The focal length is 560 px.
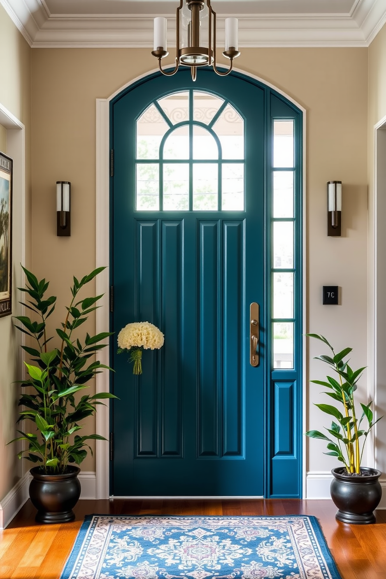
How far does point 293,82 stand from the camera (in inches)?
136

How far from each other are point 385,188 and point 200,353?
4.87ft

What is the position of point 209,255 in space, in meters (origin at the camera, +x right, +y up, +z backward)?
(0.10, 0.21, -3.48)

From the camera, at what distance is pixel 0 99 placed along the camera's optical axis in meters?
2.90

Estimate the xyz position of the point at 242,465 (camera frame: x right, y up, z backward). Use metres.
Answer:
(0.30, -1.09, -3.49)

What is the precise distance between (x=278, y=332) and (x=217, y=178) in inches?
40.7

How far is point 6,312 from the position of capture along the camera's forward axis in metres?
3.09

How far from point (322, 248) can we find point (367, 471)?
4.37 ft

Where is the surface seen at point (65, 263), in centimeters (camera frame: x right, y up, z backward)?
(-79, 16, -348)

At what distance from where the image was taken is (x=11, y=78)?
3.11 m

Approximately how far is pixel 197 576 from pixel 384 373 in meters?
1.60

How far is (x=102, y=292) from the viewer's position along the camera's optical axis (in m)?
3.46

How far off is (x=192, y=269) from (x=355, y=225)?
1037 millimetres

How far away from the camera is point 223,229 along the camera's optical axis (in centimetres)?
349

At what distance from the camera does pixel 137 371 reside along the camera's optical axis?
3.38 metres

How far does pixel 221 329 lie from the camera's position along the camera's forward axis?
3.49 meters

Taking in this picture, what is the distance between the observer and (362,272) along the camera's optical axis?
137 inches

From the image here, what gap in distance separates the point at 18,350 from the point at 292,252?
1.76 meters
